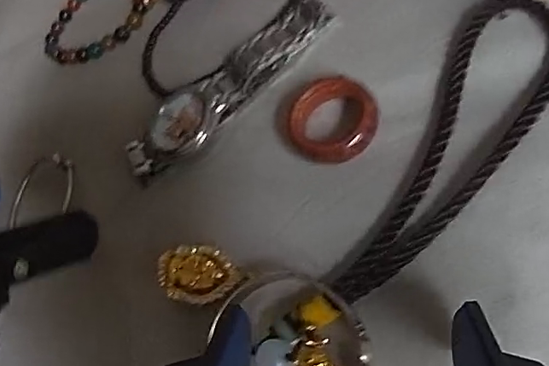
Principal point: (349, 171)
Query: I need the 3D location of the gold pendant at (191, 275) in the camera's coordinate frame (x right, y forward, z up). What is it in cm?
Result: -4.9, 15.6, -2.9
